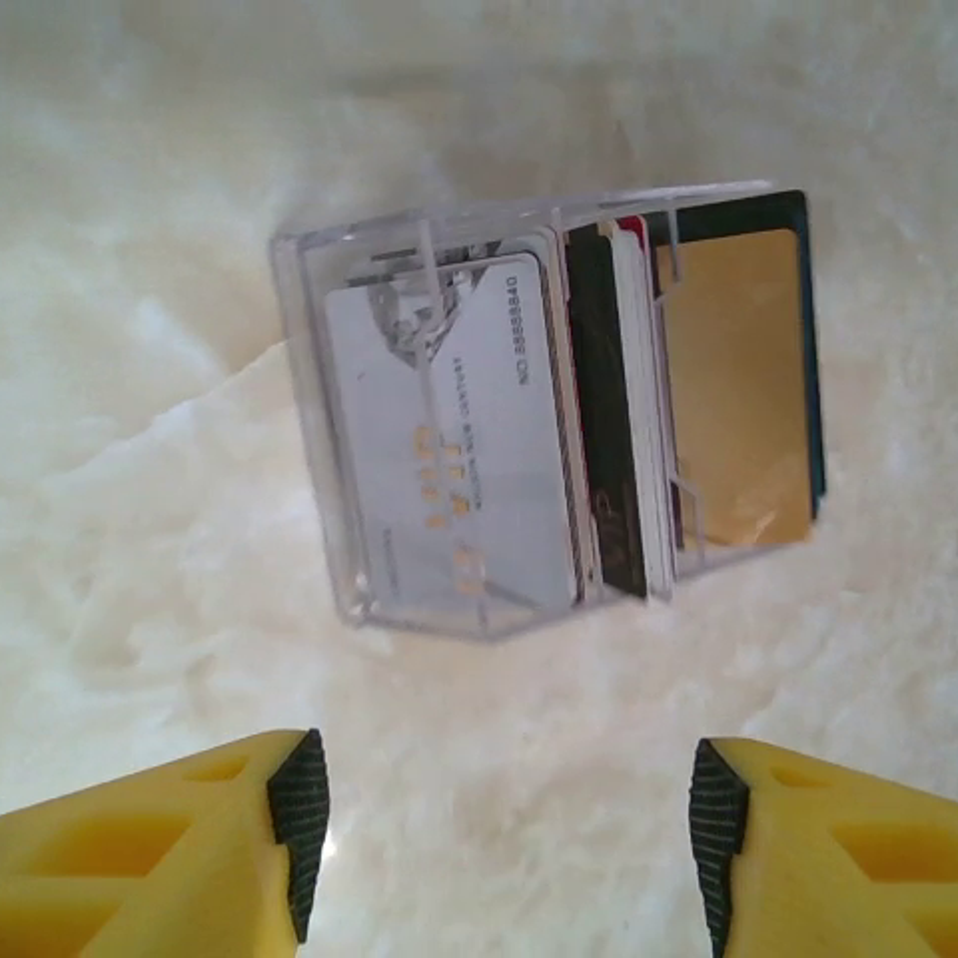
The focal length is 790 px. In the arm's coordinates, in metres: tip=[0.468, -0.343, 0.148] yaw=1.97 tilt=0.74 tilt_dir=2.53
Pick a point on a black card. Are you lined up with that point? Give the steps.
Black card: pixel (589, 260)
Spot straight below the gripper: (196, 587)
Error right in the image ≈ 0.069 m
Error up in the image ≈ 0.077 m
Image right, in the arm's axes = (cos(yaw), sin(yaw)) = (cos(1.97), sin(1.97)) = (-0.389, 0.921)
Image up, in the arm's axes = (-sin(yaw), cos(yaw)) = (-0.921, -0.389)
Move = error right × image right + error up × image up = 0.069 × (-0.389, 0.921) + 0.077 × (-0.921, -0.389) = (-0.098, 0.034) m
New position = tip + move = (0.468, -0.343) + (-0.098, 0.034) = (0.370, -0.309) m
Distance to move = √((-0.098)² + 0.034²) = 0.104 m
Lined up (within 0.02 m)? 0.104 ≥ 0.02, so no
